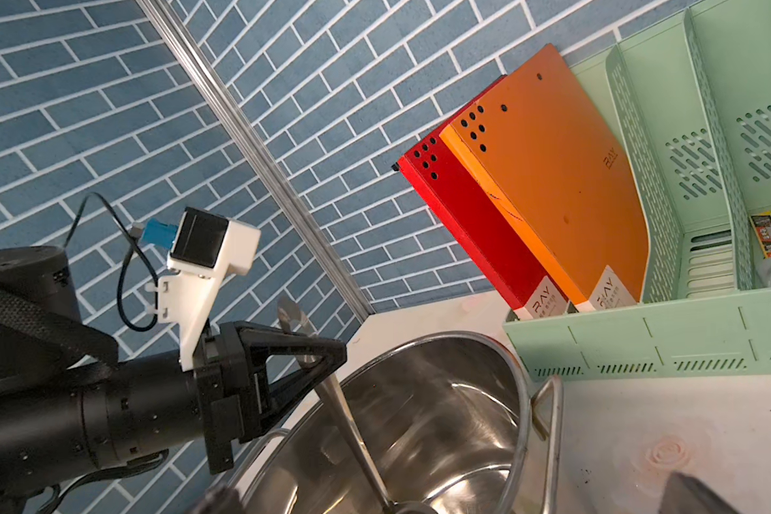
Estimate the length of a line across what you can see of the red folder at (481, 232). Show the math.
Actual span: about 22.2 cm
Edge pixels: (428, 134), (528, 318)
Span in pixels = sqrt((528 - 428)^2 + (318 - 134)^2) = 209 px
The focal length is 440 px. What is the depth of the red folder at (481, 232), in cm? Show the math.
Distance from the camera = focal length * actual span / span in pixels = 440 * 22.2 / 209 = 46.7 cm
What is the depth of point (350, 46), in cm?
73.2
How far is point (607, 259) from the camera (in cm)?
48.8
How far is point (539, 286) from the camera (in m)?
0.519
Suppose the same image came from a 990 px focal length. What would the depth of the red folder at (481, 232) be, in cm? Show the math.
Distance from the camera = focal length * actual span / span in pixels = 990 * 22.2 / 209 = 105.2 cm
